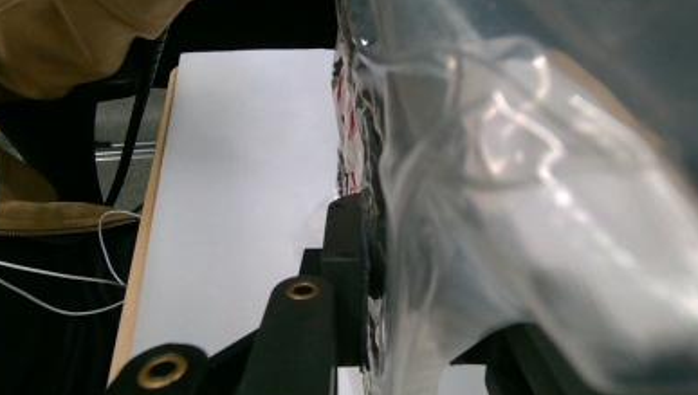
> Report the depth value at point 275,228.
317 millimeters.
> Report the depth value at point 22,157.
458 millimeters.
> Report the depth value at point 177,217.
320 millimeters.
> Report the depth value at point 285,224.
321 millimeters.
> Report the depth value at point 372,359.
79 millimeters.
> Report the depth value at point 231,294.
275 millimeters.
